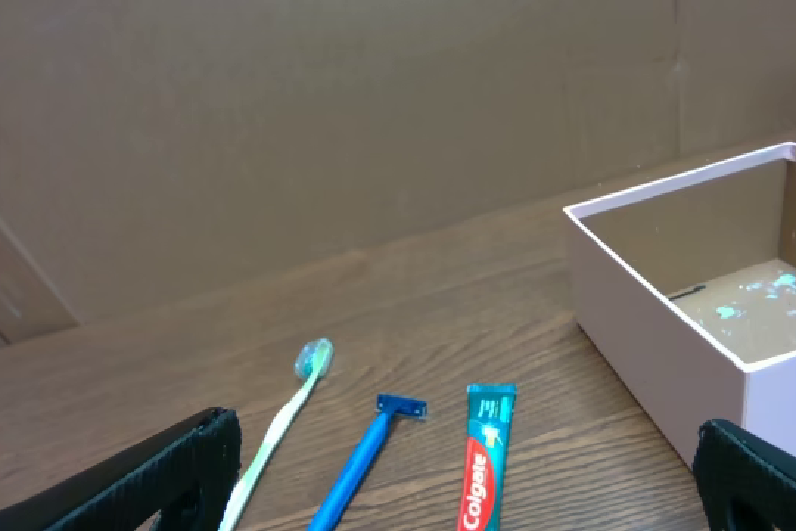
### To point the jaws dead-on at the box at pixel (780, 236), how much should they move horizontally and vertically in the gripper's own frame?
261 millimeters right, then 79 millimeters down

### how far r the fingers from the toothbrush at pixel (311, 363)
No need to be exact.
344 millimeters

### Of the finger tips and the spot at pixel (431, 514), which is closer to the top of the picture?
The finger tips

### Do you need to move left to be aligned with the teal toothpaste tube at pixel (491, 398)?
No

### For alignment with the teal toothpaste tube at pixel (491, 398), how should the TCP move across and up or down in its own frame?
18 millimeters right, then 156 millimeters down

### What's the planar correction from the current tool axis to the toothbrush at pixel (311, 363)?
133 millimeters left, then 182 millimeters down

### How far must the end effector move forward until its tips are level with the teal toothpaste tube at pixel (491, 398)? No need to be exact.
187 millimeters

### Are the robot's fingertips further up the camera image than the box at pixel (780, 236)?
No

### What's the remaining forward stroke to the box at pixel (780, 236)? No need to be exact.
296 millimeters

